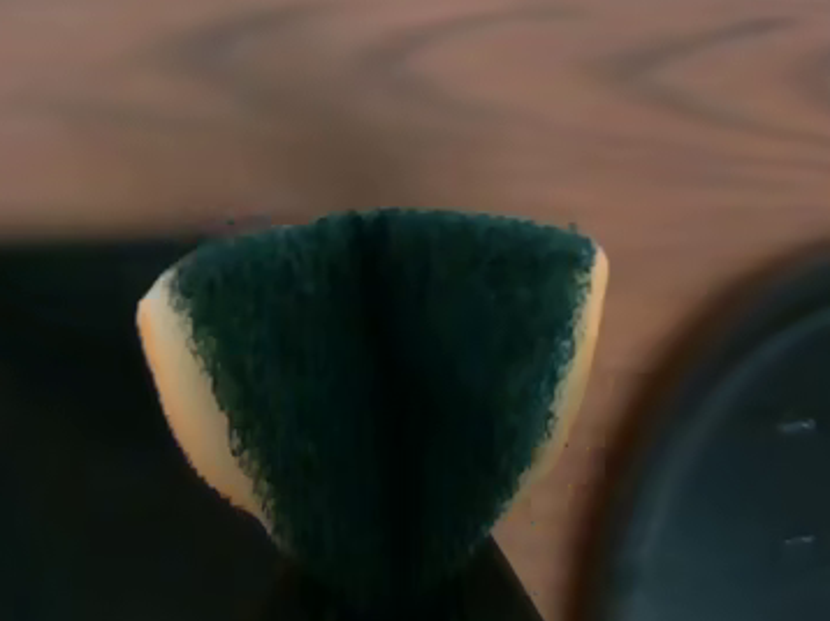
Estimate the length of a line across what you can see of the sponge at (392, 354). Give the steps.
Real size ~ 3.9 cm
Edges: (257, 233), (529, 478)
Size in the image = sqrt((529 - 257)**2 + (478 - 233)**2) = 366 px
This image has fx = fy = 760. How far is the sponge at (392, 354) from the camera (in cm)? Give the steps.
Distance = focal length * real size / size in the image = 760 * 3.9 / 366 = 8.1 cm
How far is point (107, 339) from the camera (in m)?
0.275
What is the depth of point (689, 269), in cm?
30.8
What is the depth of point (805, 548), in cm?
26.0
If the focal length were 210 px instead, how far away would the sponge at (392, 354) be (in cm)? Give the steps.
Distance = focal length * real size / size in the image = 210 * 3.9 / 366 = 2.2 cm
